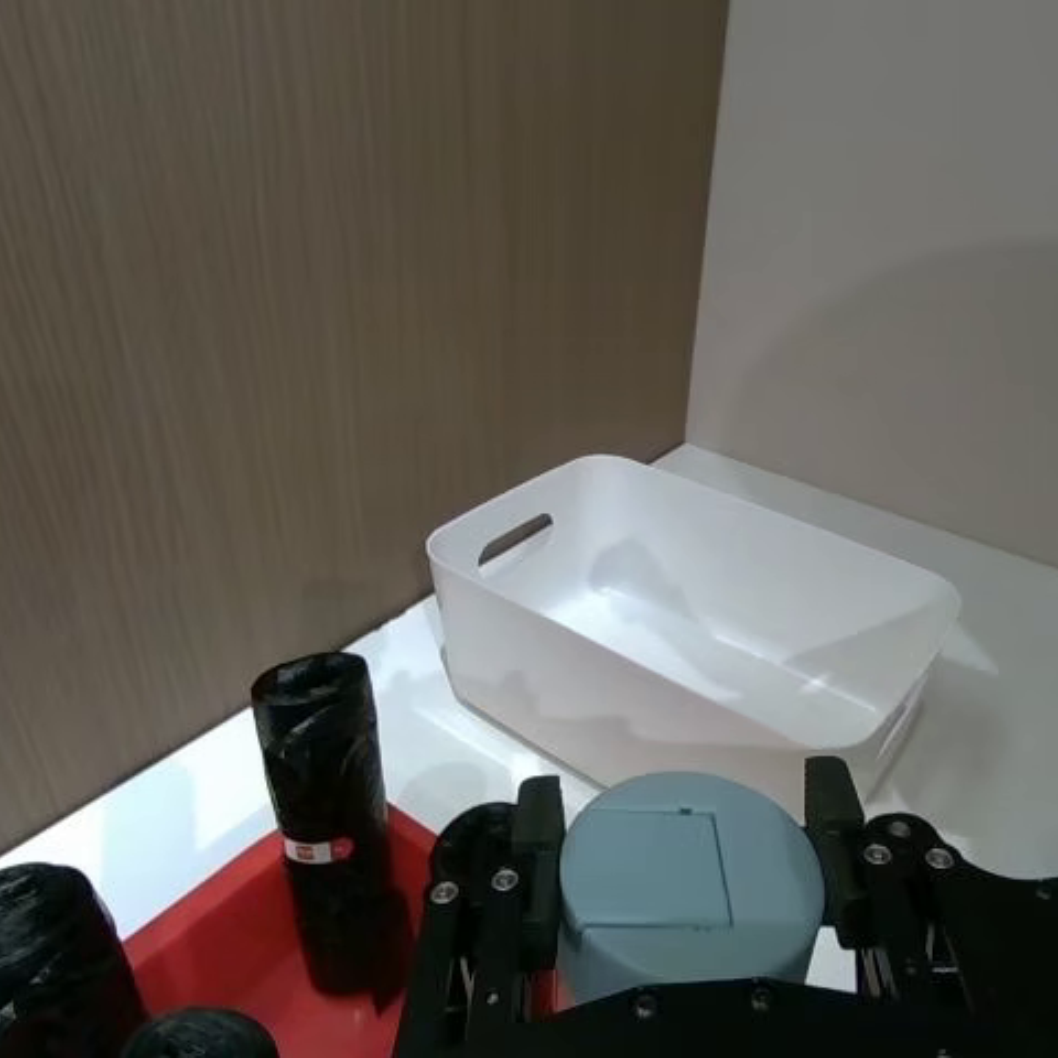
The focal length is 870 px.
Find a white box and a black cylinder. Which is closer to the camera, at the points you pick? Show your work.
White box: pixel (673, 627), depth ≈ 67.2 cm
Black cylinder: pixel (316, 710), depth ≈ 34.3 cm
Compare the depths: 34.3 < 67.2
Closer: black cylinder
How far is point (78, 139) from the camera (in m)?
0.381
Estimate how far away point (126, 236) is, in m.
0.412
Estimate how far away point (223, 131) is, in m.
0.433
